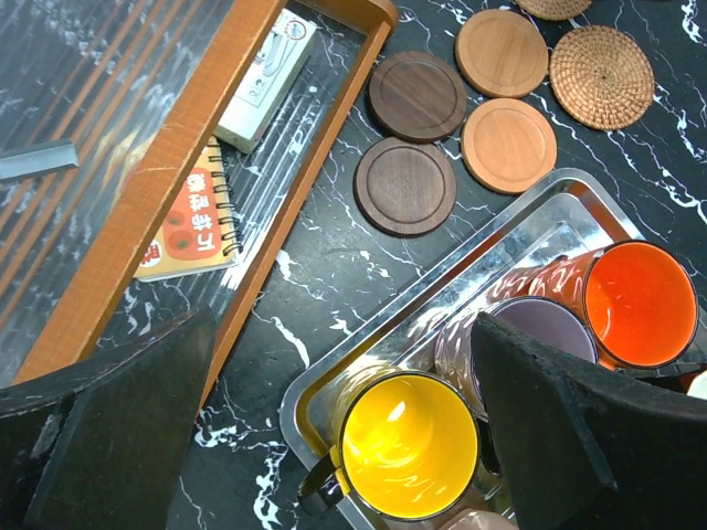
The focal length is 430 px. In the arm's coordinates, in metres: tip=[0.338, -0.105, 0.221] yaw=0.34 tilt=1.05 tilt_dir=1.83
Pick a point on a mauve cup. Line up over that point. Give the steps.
Mauve cup: pixel (541, 317)
Going straight down, the gripper lands at: (309, 335)
Offset right in the image ≈ 0.155 m
Offset up in the image ≈ 0.011 m
Image right, in the arm's axes = (cos(yaw), sin(yaw)) = (cos(0.34), sin(0.34)) = (0.943, 0.333)
Image up, in the arm's axes = (-sin(yaw), cos(yaw)) = (-0.333, 0.943)
Move = offset right · image right + offset up · image up = 0.155 · (0.943, 0.333) + 0.011 · (-0.333, 0.943) = (0.143, 0.062) m
Target = tip + move = (0.338, -0.105) + (0.143, 0.062) = (0.481, -0.043) m
Distance to move = √(0.143² + 0.062²) = 0.156 m
Lined up before moving (within 0.02 m)? 0.156 ≥ 0.02, so no
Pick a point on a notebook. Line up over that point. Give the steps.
Notebook: pixel (197, 237)
Going straight down, the gripper lands at: (309, 335)
Offset right in the image ≈ -0.089 m
Offset up in the image ≈ 0.073 m
Image right, in the arm's axes = (cos(yaw), sin(yaw)) = (cos(0.34), sin(0.34)) = (0.943, 0.333)
Image up, in the arm's axes = (-sin(yaw), cos(yaw)) = (-0.333, 0.943)
Move = offset right · image right + offset up · image up = -0.089 · (0.943, 0.333) + 0.073 · (-0.333, 0.943) = (-0.108, 0.039) m
Target = tip + move = (0.338, -0.105) + (-0.108, 0.039) = (0.230, -0.066) m
Distance to move = √((-0.108)² + 0.039²) = 0.115 m
Lined up before moving (within 0.02 m)? 0.115 ≥ 0.02, so no
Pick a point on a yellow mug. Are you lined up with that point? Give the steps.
Yellow mug: pixel (403, 455)
Going straight down, the gripper lands at: (309, 335)
Offset right in the image ≈ 0.068 m
Offset up in the image ≈ -0.087 m
Image right, in the arm's axes = (cos(yaw), sin(yaw)) = (cos(0.34), sin(0.34)) = (0.943, 0.333)
Image up, in the arm's axes = (-sin(yaw), cos(yaw)) = (-0.333, 0.943)
Move = offset right · image right + offset up · image up = 0.068 · (0.943, 0.333) + (-0.087) · (-0.333, 0.943) = (0.093, -0.059) m
Target = tip + move = (0.338, -0.105) + (0.093, -0.059) = (0.431, -0.164) m
Distance to move = √(0.093² + (-0.059)²) = 0.110 m
Lined up (within 0.02 m)? 0.110 ≥ 0.02, so no
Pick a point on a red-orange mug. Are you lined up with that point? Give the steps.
Red-orange mug: pixel (632, 293)
Going straight down, the gripper lands at: (309, 335)
Offset right in the image ≈ 0.252 m
Offset up in the image ≈ 0.033 m
Image right, in the arm's axes = (cos(yaw), sin(yaw)) = (cos(0.34), sin(0.34)) = (0.943, 0.333)
Image up, in the arm's axes = (-sin(yaw), cos(yaw)) = (-0.333, 0.943)
Move = offset right · image right + offset up · image up = 0.252 · (0.943, 0.333) + 0.033 · (-0.333, 0.943) = (0.227, 0.115) m
Target = tip + move = (0.338, -0.105) + (0.227, 0.115) = (0.565, 0.010) m
Distance to move = √(0.227² + 0.115²) = 0.254 m
Lined up (within 0.02 m)? 0.254 ≥ 0.02, so no
